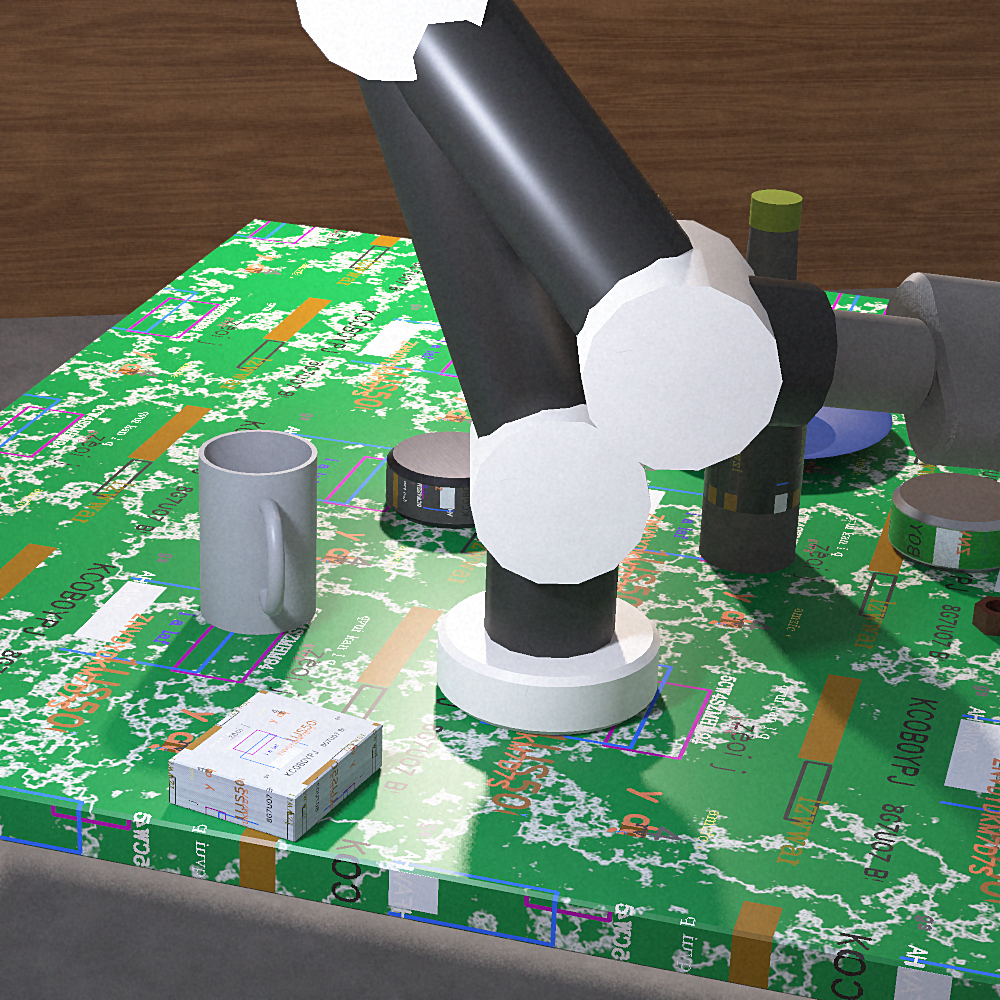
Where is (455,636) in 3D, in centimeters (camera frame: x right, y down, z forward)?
(-2.4, 7.5, 136.5)

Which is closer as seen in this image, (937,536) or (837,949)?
(837,949)

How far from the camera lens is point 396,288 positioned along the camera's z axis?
2.002m

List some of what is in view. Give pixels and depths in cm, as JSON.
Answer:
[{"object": "mug", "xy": [258, 531], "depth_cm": 140.9}]

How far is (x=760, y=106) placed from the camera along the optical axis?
4.283 meters

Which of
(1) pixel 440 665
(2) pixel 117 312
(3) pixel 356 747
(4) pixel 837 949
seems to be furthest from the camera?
(2) pixel 117 312

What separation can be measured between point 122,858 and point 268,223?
3.218ft

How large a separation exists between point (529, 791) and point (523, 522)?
0.455ft

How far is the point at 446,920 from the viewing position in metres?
1.217

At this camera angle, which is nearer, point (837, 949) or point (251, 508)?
point (837, 949)

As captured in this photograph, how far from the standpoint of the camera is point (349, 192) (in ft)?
13.754

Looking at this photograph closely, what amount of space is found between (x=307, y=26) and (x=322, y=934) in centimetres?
149.6

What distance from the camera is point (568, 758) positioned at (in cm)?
131.7

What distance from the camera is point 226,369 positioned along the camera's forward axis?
1.822 metres

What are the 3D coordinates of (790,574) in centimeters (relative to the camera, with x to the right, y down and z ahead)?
(17.9, 4.6, 153.6)

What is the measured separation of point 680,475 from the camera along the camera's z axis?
1.672 metres

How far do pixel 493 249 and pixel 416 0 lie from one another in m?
0.135

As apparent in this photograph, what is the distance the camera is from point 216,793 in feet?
4.077
